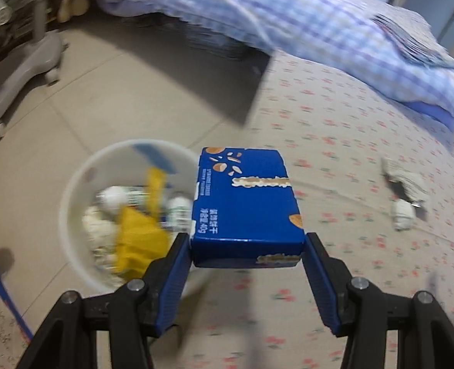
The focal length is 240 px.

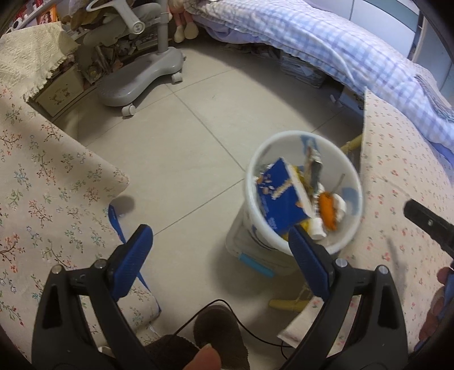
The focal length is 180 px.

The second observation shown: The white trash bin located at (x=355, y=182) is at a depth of 8.3 in.
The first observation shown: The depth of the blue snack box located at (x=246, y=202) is 5.2 in.
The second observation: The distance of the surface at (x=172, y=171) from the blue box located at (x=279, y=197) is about 17.8 in.
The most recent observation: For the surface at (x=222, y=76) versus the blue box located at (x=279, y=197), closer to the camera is the blue box located at (x=279, y=197).
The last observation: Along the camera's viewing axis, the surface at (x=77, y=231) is 10.0 in out.
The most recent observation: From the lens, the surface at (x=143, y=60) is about 32.7 in away.
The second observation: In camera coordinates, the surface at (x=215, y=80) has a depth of 32.6 in.
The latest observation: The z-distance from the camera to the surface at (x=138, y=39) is 38.0 in.
